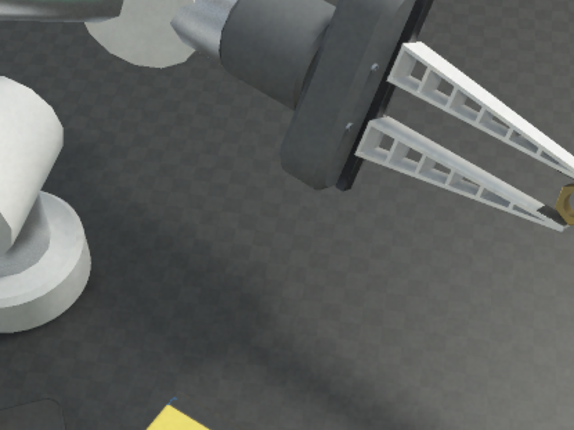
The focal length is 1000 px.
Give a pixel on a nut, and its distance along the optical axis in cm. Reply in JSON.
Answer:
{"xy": [569, 213], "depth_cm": 49.7}

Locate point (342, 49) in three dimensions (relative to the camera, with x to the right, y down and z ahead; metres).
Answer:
(0.028, -0.085, 0.515)

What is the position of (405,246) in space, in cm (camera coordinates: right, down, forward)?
(7.9, 2.1, 67.1)

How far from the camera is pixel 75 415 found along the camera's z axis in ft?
1.938

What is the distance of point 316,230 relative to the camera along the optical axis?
2.236 feet

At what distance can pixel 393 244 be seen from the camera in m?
0.672

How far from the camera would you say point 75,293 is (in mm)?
638

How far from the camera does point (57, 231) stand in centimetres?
63.9

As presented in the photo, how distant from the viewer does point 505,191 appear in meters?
0.510

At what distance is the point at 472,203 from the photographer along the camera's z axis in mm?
694

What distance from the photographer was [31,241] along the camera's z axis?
607 millimetres
